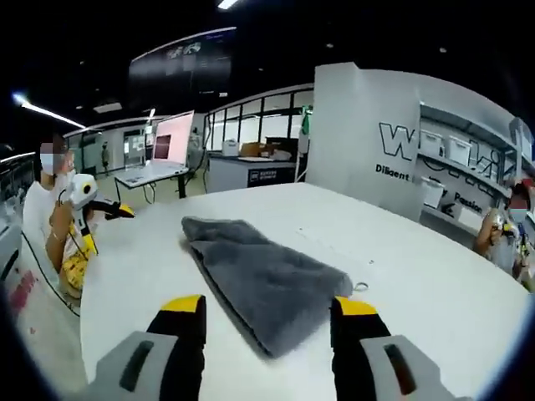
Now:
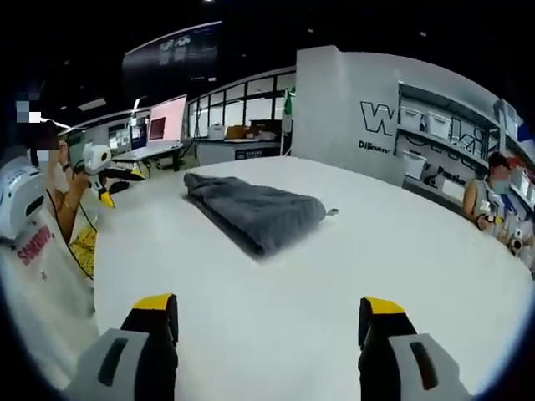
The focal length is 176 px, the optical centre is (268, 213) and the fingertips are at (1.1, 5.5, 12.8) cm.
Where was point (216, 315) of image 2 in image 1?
out of view
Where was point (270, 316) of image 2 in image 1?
out of view
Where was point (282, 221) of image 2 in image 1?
[298, 320]
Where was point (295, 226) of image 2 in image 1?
[314, 322]
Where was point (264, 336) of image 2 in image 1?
out of view
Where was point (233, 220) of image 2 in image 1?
[236, 309]
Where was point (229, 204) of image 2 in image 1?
[234, 279]
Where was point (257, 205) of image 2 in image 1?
[267, 284]
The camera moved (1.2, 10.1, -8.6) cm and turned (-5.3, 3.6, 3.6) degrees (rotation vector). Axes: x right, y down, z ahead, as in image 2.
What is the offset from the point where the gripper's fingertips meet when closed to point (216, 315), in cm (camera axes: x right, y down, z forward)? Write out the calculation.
In image 1: out of view, so can't triangulate
Depth by eye: about 17.4 cm
Right of the camera: about -6.1 cm
Down from the camera: about 11.9 cm
Offset = (right, down, depth) - fingertips = (-6.1, 11.9, 17.4) - (1.1, 5.5, 12.8) = (-7.2, 6.4, 4.6) cm
Between the fingers? no
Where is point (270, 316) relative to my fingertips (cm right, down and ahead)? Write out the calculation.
In image 1: out of view, so can't triangulate
Depth by eye: about 17.9 cm
Right of the camera: about 0.2 cm
Down from the camera: about 11.9 cm
Offset = (right, down, depth) - fingertips = (0.2, 11.9, 17.9) - (1.1, 5.5, 12.8) = (-0.9, 6.4, 5.1) cm
Between the fingers? no
